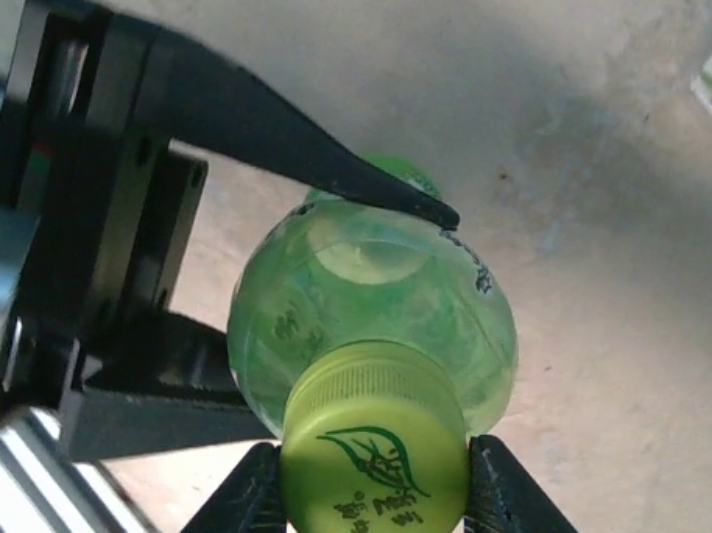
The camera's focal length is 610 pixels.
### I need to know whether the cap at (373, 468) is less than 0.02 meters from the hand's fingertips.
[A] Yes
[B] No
A

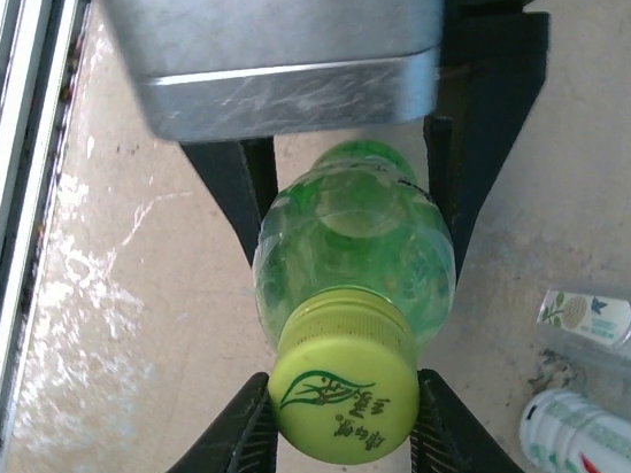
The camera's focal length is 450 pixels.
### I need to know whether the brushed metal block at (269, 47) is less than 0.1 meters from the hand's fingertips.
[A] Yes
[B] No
A

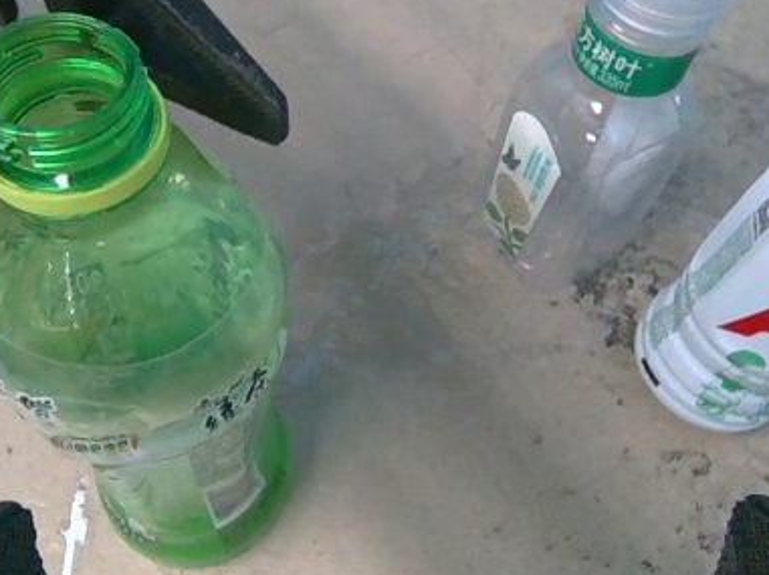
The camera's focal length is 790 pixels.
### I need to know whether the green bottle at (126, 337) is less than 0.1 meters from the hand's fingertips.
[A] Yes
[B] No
A

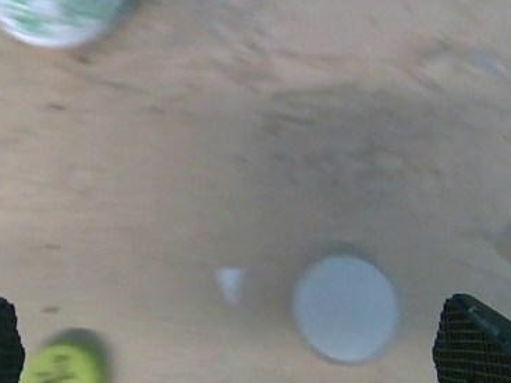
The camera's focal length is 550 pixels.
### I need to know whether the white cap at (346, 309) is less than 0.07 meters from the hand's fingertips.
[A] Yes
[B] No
B

